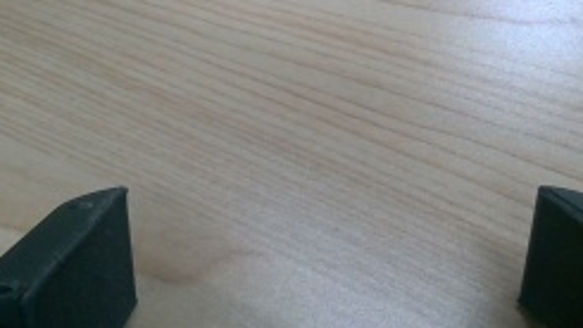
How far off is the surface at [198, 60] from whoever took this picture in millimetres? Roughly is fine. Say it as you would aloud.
one hundred thirty-five millimetres

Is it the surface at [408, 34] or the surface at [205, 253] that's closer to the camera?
the surface at [205, 253]

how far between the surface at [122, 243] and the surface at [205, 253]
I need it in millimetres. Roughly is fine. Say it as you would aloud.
twenty-three millimetres

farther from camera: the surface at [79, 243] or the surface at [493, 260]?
the surface at [493, 260]

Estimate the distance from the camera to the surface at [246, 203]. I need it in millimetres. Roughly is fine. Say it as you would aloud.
one hundred fourteen millimetres

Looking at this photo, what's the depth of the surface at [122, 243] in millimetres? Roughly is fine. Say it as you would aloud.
eighty-eight millimetres

